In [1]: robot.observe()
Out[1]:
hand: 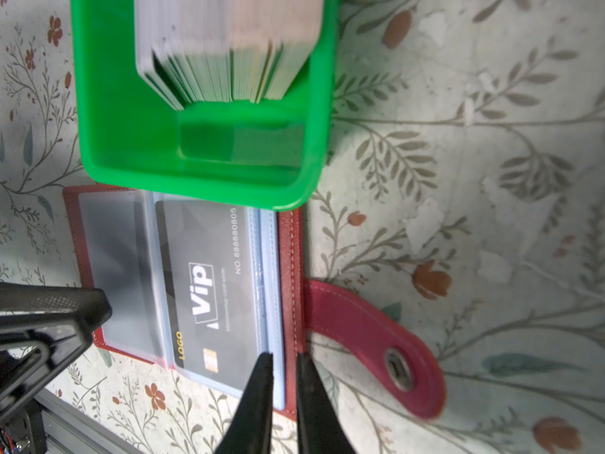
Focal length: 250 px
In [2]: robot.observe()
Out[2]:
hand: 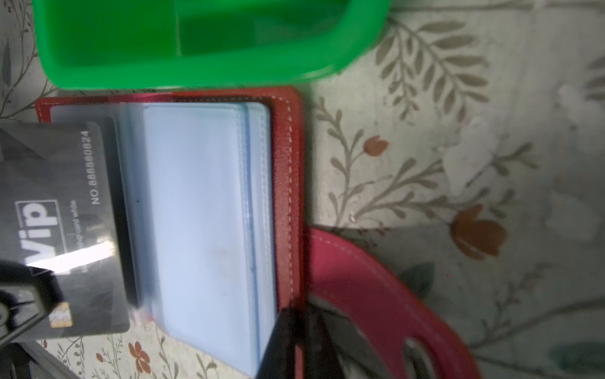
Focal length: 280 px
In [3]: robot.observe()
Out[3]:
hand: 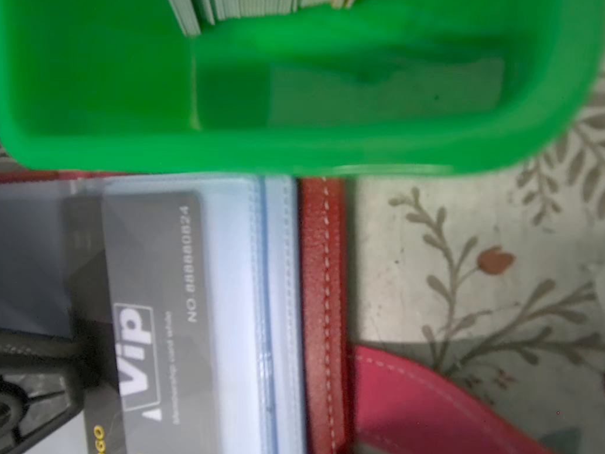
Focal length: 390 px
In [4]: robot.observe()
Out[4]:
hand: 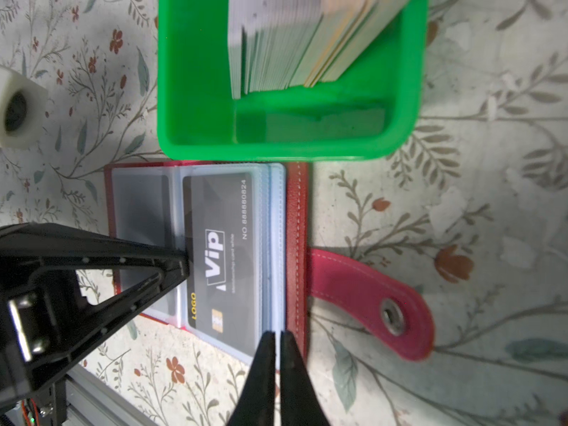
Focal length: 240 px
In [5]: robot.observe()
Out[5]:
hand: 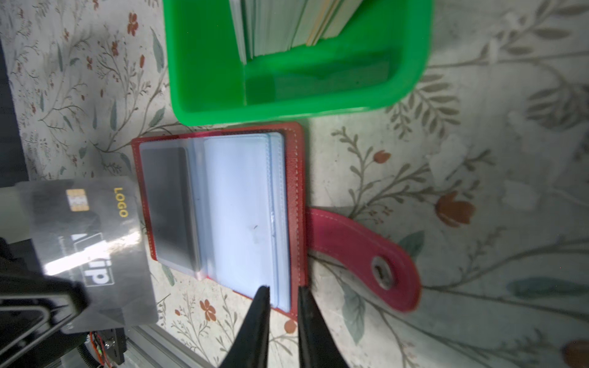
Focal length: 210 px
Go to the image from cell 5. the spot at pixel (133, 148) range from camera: 175 millimeters
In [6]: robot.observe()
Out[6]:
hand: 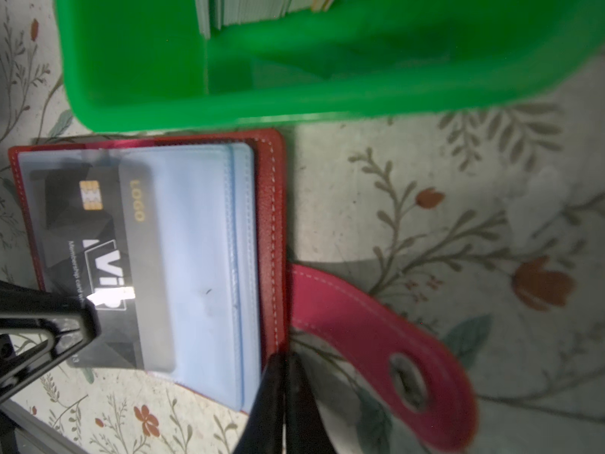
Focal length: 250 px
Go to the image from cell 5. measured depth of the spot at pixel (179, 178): 146 millimeters
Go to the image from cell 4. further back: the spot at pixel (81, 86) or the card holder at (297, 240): The spot at pixel (81, 86)
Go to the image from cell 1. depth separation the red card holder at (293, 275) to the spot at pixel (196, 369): 26 millimeters
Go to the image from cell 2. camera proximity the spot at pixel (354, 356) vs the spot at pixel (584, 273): The spot at pixel (584, 273)
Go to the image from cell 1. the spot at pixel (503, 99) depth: 79 millimeters
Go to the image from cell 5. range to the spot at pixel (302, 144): 104 millimeters
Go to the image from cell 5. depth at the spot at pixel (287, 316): 128 millimeters
